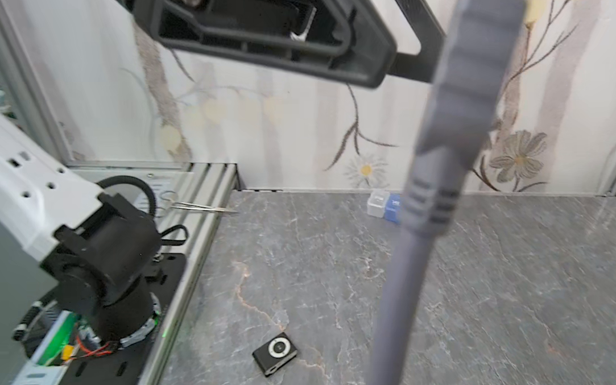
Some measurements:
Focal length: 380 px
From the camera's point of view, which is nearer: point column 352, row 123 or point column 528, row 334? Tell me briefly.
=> point column 528, row 334
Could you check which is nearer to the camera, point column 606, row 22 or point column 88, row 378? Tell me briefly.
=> Point column 88, row 378 is nearer the lens.
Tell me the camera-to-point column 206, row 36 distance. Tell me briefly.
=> About 14.4 cm from the camera.
